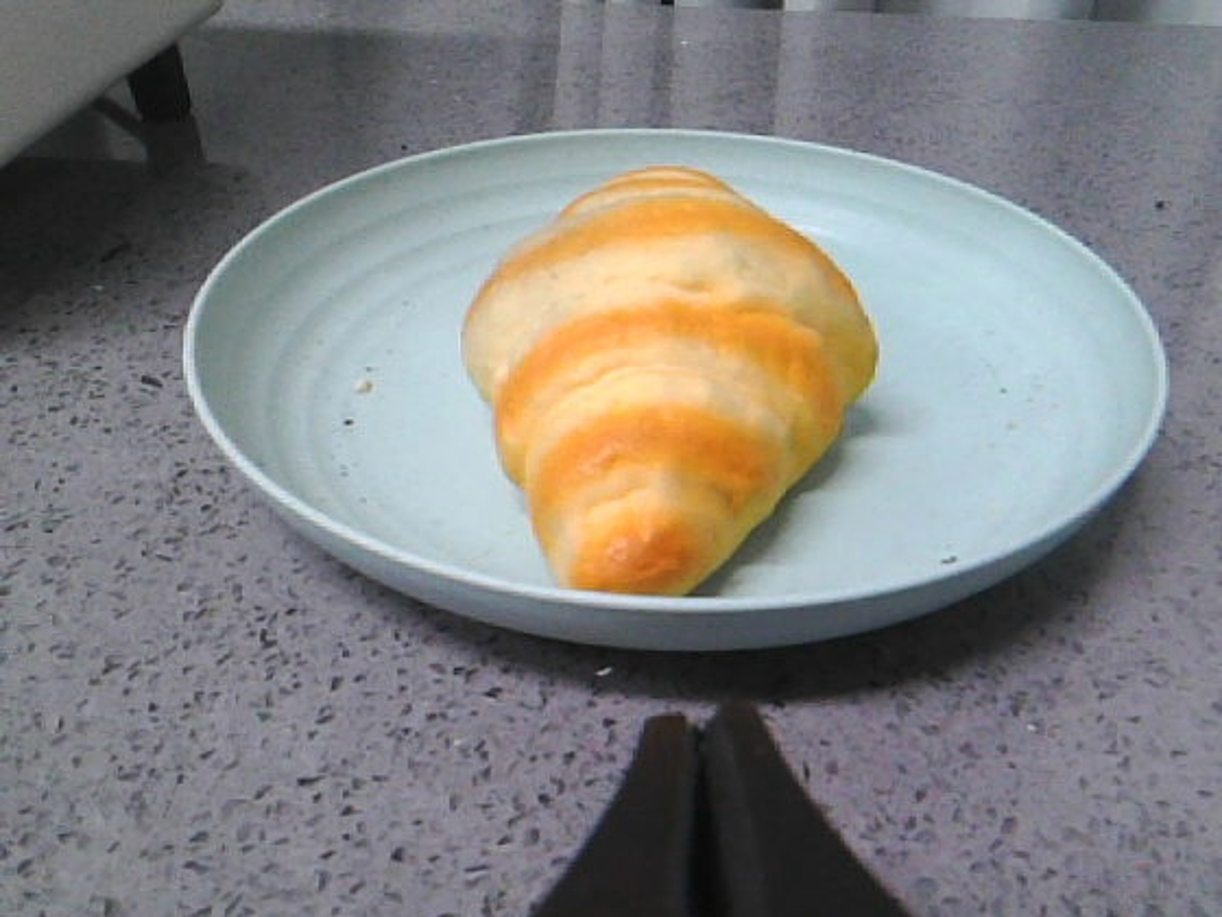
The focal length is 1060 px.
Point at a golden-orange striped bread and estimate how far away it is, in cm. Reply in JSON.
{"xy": [657, 372], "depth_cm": 19.4}
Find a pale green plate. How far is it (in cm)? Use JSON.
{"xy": [1026, 437], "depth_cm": 23.9}
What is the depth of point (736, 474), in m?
0.193
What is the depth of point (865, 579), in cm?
20.7
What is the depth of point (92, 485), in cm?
22.3
